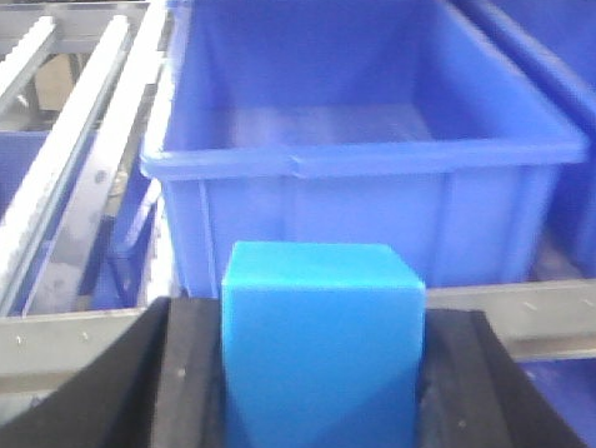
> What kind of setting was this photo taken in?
A metal-framed rack or workstation
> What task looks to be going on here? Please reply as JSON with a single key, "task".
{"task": "holding an object in a gripper, perhaps to place it in a bin"}
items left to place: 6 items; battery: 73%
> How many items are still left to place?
6 items
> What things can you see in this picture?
Bright blue block, dark gripper fingers, blue bins, metal rails
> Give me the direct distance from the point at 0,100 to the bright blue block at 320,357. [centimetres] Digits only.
110.9
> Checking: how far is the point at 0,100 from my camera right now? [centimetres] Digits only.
106.0
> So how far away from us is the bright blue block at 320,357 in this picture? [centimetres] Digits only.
10.2
